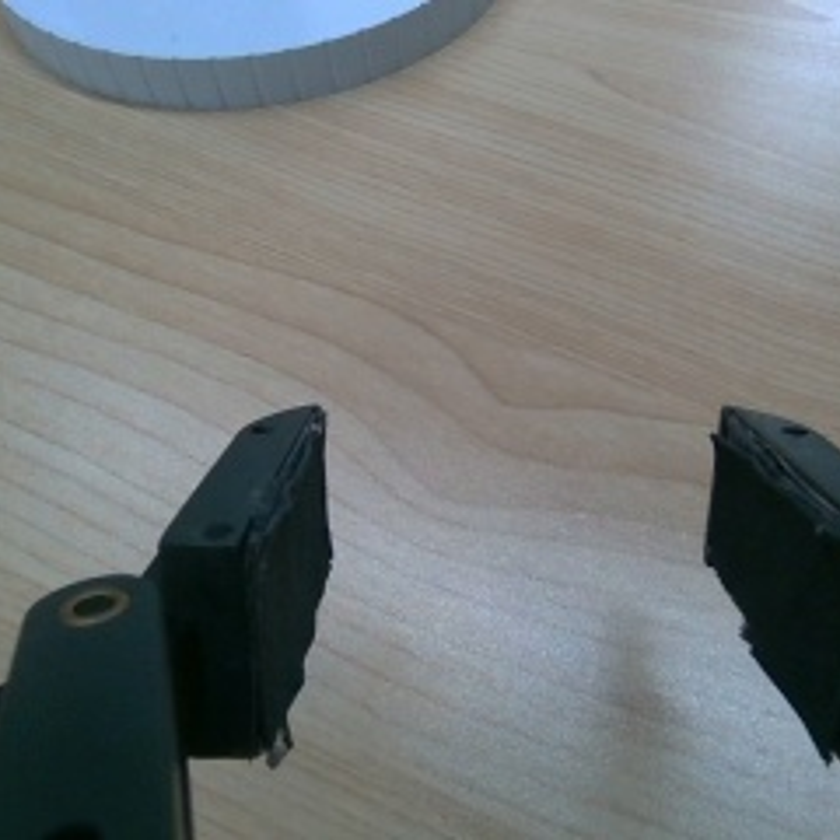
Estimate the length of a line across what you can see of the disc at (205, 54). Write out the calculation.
Physical size ≈ 11.6 cm
Opposite edges: (29, 54), (428, 54)
Apparent size = 428 − 29 = 399 px
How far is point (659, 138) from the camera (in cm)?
19.9
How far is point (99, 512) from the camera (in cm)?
15.1
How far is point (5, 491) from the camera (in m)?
0.154
